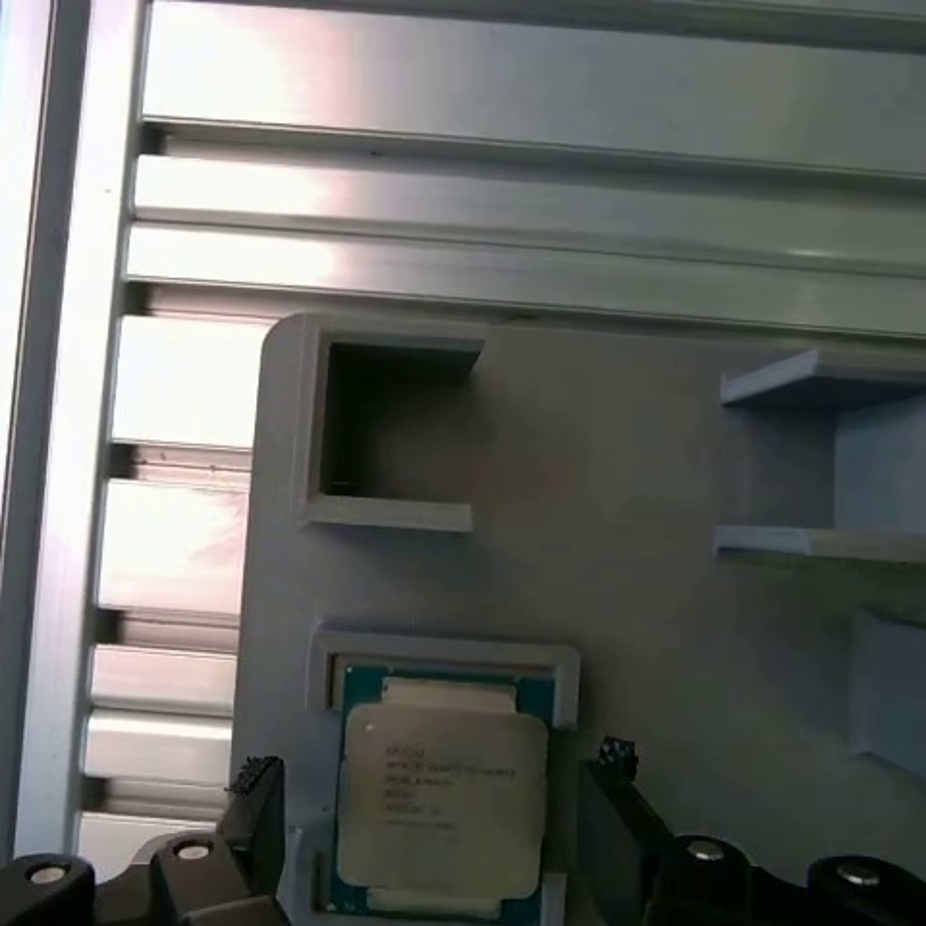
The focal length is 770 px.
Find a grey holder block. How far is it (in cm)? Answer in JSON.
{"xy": [876, 471], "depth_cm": 16.1}
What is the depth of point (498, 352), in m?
0.18
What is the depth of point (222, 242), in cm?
18.7
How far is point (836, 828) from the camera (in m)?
0.17
